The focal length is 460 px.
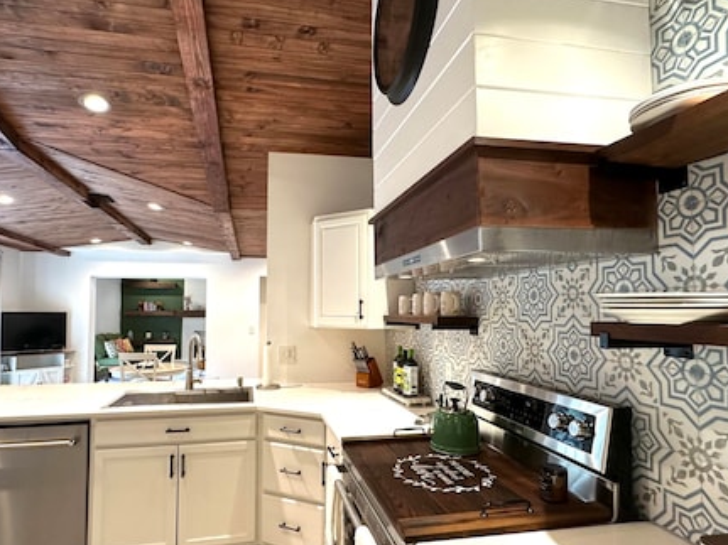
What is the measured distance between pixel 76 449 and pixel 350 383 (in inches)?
65.6

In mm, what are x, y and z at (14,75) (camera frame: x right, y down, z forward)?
(-1969, -1104, 2546)

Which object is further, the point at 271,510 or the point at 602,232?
the point at 271,510

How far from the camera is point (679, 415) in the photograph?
1.07 metres

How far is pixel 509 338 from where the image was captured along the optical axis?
1776 millimetres

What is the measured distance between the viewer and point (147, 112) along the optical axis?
293 centimetres

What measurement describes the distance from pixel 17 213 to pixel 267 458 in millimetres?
4605

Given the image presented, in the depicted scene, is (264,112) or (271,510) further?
(264,112)

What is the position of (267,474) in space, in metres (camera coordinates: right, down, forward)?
(-0.53, 1.11, 2.46)

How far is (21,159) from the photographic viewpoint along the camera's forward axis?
3395mm

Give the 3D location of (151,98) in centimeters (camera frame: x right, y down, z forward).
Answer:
(-130, -105, 278)

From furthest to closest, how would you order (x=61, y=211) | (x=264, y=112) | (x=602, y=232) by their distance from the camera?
(x=61, y=211), (x=264, y=112), (x=602, y=232)

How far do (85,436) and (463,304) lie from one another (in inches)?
78.6

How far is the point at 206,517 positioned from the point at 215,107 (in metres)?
2.32

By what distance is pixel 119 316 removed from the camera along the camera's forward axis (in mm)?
9222

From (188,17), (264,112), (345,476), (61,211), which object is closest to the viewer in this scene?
(345,476)

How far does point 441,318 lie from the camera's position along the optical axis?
2.00 metres

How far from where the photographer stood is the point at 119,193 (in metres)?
4.49

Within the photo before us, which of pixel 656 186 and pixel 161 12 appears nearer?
pixel 656 186

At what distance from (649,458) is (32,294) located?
8791 millimetres

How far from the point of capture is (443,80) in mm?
1276

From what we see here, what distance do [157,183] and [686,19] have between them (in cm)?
391

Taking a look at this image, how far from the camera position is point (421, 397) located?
2486 millimetres
